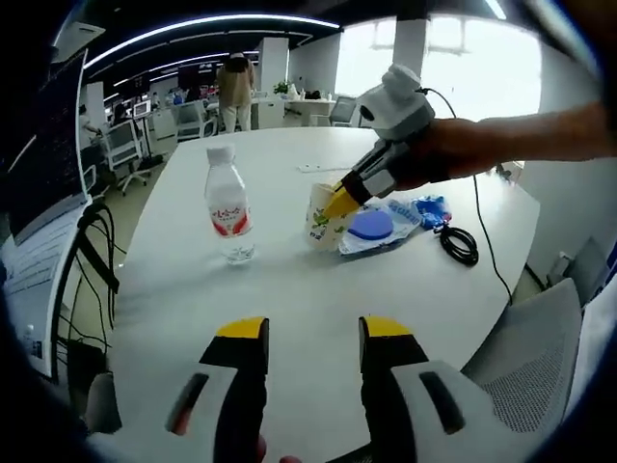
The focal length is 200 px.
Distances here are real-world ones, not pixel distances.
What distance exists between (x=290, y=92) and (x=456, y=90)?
254.4 cm

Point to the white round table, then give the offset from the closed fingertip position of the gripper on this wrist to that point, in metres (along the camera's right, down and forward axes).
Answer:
(289, 290), offset (-0.031, 0.032, 0.141)

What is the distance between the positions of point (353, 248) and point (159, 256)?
0.340 metres

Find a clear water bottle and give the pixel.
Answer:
[228, 205]

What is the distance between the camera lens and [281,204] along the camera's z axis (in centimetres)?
42.3

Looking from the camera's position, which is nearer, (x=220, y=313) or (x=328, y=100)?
(x=220, y=313)

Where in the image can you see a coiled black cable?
(461, 243)

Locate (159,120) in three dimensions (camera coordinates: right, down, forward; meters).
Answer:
(-3.773, -2.665, 3.312)

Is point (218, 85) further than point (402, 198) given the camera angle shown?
Yes

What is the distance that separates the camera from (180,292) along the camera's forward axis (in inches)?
9.28

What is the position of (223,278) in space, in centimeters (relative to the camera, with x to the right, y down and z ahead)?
(-13.3, 7.0, 26.8)

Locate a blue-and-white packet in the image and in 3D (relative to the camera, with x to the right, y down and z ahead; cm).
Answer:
[372,227], at (10.9, -0.5, 37.2)

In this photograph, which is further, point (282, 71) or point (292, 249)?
point (282, 71)

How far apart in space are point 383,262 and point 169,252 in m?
0.369

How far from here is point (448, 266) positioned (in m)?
0.318

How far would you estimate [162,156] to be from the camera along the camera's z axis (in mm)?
2451

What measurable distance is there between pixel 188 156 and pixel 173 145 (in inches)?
144.79

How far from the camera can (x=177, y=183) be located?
475 mm

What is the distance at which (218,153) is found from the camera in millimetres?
190

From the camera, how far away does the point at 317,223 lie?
0.862 ft

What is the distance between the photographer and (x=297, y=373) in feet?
0.591

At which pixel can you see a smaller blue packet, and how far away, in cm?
(430, 206), 44.3 cm

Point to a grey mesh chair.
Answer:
(534,377)
